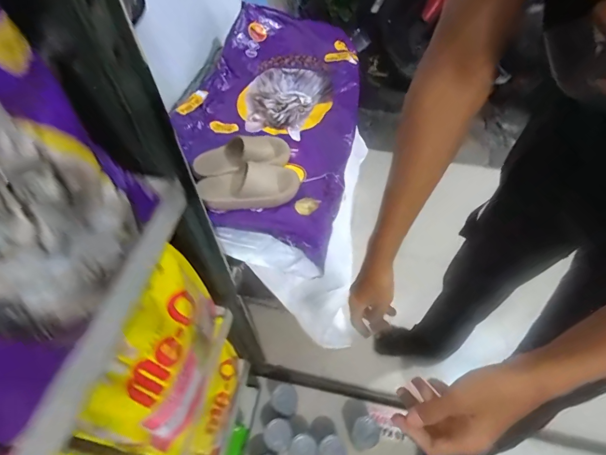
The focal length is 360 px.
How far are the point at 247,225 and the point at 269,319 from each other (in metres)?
0.509

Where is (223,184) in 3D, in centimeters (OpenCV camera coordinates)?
(-19.9, -10.8, 91.7)

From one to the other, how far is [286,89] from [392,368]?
954 millimetres

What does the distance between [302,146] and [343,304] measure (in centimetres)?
51.0

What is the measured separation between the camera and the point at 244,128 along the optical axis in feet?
3.444

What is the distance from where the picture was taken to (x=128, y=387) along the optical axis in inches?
14.50

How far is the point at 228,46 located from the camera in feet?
3.836

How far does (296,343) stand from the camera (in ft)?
3.983

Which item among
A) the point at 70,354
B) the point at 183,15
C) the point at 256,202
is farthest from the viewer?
the point at 183,15

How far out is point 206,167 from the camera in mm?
922

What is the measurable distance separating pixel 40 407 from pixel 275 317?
1050mm

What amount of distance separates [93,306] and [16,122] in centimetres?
11.8

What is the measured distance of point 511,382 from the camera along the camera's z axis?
0.334 m

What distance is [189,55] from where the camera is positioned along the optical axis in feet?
5.709

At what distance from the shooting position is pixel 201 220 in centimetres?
61.4

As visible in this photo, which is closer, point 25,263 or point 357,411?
point 25,263

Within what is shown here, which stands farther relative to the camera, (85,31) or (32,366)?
(85,31)

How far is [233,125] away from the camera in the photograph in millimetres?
1050

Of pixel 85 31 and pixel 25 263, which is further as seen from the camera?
pixel 85 31

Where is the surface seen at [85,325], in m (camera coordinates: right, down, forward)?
(-0.140, 0.063, 0.239)

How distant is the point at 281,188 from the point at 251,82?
1.593ft

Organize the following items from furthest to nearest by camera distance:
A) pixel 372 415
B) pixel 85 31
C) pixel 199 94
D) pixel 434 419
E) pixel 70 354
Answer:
pixel 199 94
pixel 372 415
pixel 434 419
pixel 85 31
pixel 70 354

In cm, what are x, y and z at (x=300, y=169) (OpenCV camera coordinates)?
(-0.5, -15.1, 94.3)
